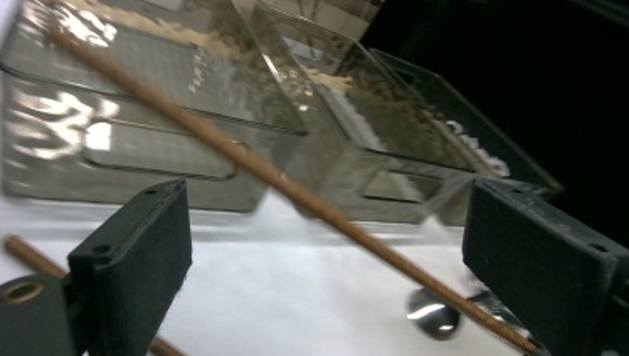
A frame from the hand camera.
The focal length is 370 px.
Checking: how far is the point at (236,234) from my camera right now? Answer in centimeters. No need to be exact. 24 cm.
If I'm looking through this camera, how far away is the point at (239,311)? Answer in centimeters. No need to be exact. 20 cm.
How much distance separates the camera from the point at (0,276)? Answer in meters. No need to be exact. 0.15 m.
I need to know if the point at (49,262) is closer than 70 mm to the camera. No.
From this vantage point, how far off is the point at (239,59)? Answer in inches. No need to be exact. 13 in.
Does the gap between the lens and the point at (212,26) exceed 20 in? No.
